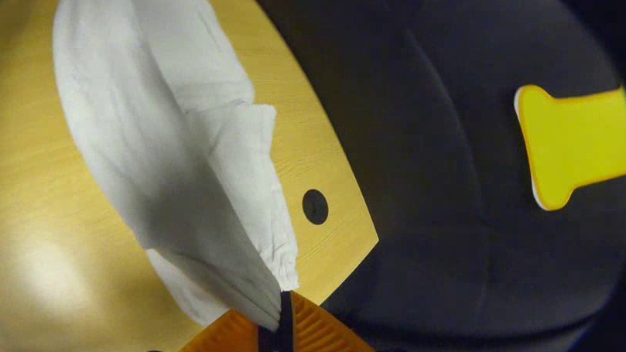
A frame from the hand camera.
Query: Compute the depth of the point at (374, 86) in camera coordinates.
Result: ~34 centimeters
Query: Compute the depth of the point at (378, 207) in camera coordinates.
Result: ~44 centimeters
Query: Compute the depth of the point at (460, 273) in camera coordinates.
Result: ~32 centimeters
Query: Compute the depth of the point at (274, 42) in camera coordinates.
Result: ~41 centimeters
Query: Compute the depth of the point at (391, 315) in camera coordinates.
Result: ~39 centimeters
